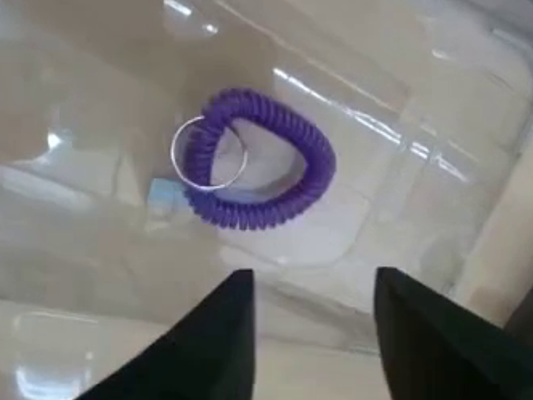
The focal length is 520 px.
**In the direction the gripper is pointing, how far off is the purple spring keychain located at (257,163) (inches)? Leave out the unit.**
3.4

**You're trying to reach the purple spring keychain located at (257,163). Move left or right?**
left

